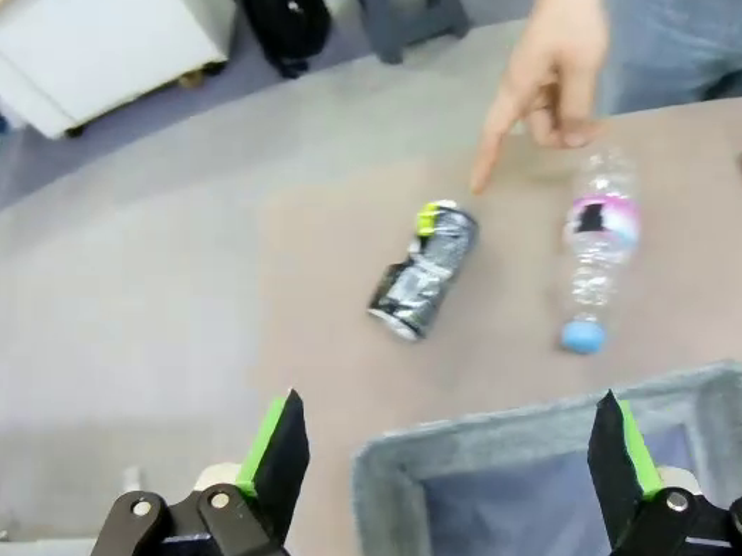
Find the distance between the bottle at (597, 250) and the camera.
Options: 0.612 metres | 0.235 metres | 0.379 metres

0.379 metres

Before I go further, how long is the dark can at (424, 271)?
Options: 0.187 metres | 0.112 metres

0.112 metres

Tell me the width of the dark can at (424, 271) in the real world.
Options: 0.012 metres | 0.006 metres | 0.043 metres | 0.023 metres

0.043 metres

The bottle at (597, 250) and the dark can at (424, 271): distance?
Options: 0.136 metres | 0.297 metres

0.136 metres

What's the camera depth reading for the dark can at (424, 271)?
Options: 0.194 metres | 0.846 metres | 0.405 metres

0.405 metres

